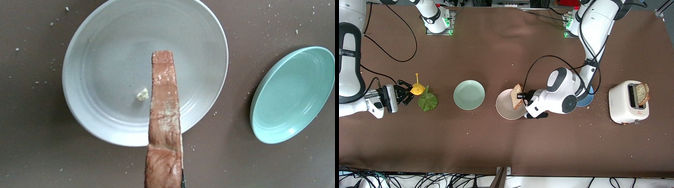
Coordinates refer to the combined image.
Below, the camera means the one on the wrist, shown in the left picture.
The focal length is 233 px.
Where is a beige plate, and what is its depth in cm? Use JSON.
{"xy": [97, 61], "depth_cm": 25.6}
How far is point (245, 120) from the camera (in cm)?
43.4
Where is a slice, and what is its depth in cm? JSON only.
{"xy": [164, 151], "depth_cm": 12.3}
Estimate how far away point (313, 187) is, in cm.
76.3
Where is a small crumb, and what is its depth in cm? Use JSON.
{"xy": [143, 94], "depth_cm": 30.1}
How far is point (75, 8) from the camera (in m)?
0.229
